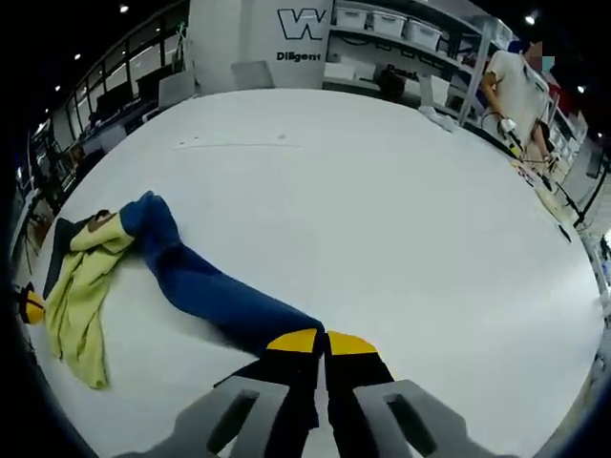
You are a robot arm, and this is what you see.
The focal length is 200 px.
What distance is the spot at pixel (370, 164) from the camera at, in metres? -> ~0.302 m.
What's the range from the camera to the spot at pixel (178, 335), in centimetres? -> ~12.6 cm.
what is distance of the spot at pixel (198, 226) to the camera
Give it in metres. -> ~0.199 m.
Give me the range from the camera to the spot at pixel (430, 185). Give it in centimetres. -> ~28.5 cm.
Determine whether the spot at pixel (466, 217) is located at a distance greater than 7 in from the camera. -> Yes.
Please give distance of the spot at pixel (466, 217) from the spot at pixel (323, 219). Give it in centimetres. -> ~22.7 cm.
